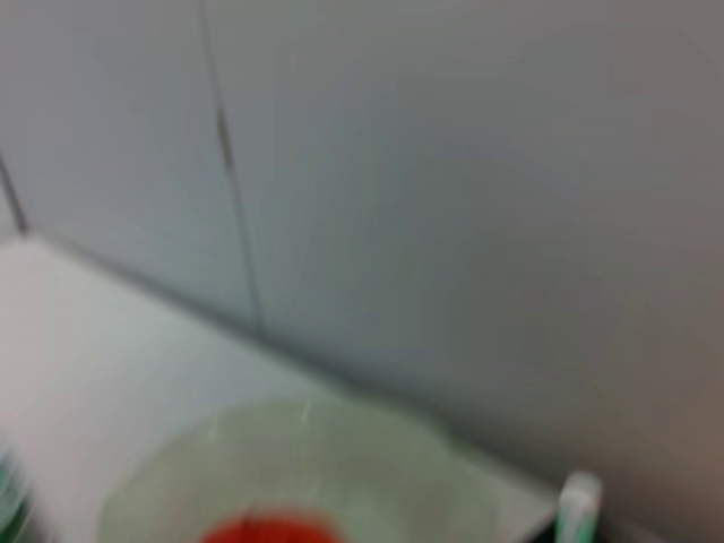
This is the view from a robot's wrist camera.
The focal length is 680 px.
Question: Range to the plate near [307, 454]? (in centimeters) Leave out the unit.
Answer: 44.8

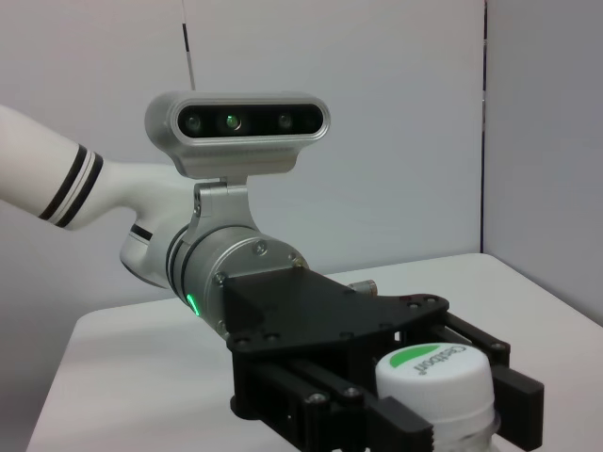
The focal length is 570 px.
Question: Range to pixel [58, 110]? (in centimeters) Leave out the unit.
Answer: 70.5

